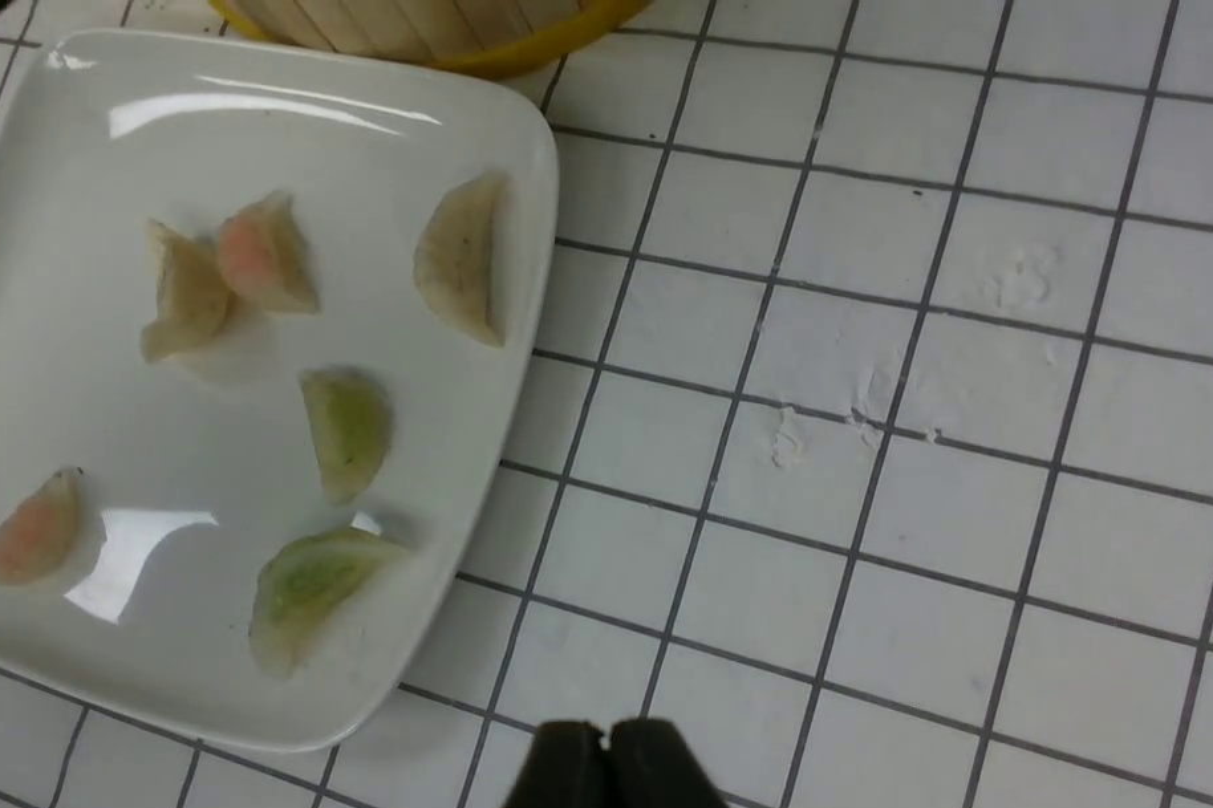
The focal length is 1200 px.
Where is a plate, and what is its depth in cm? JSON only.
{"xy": [162, 128], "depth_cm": 46.6}
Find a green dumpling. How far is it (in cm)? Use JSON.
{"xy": [328, 561], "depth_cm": 38.6}
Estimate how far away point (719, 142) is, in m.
0.402
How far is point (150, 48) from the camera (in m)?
0.458
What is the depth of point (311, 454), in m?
0.417
